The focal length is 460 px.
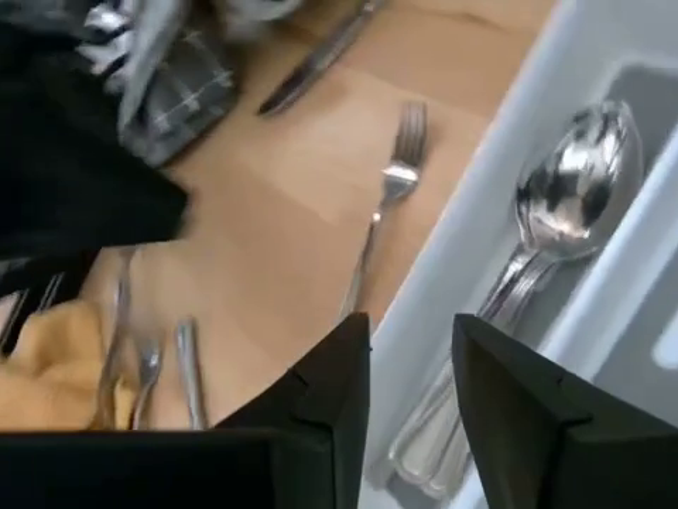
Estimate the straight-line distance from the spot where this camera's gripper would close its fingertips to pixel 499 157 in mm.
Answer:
108

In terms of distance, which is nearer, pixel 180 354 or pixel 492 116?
pixel 492 116

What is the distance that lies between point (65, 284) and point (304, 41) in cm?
32.9

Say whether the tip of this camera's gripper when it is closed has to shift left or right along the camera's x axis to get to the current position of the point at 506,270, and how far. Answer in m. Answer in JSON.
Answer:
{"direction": "right", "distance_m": 0.058}

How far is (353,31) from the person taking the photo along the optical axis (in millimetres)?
315

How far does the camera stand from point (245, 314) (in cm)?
32.5

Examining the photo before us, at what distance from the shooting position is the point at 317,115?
0.321m

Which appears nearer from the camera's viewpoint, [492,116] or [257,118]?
[492,116]

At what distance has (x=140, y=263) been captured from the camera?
419 millimetres

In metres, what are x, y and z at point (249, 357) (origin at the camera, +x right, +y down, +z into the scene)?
(-0.060, 0.069, 0.314)

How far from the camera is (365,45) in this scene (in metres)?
0.307

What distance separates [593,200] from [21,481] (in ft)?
0.608

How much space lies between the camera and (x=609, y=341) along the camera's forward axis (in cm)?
17.8

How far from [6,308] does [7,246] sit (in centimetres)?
45.5

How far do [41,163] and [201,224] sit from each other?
22.0cm

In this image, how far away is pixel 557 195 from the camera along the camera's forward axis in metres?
0.180

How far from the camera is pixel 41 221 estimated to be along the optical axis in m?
0.167

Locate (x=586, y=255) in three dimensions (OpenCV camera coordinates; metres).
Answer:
(0.104, 0.000, 0.185)

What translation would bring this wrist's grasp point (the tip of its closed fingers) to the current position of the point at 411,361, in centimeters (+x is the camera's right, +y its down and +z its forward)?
(1.4, 2.9, 9.5)

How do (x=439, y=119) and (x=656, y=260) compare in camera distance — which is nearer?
(x=656, y=260)

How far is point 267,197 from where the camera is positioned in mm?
335

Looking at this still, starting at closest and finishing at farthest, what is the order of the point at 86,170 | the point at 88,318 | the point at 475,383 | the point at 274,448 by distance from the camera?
the point at 274,448, the point at 475,383, the point at 86,170, the point at 88,318

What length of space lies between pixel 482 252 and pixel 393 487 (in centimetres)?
12.1

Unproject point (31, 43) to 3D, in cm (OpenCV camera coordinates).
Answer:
(-12.6, -8.7, 19.7)

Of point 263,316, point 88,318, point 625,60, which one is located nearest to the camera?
point 625,60

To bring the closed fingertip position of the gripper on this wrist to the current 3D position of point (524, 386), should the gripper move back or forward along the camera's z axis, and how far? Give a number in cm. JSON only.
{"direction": "back", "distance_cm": 4.2}

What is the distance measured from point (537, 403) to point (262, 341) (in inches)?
10.37
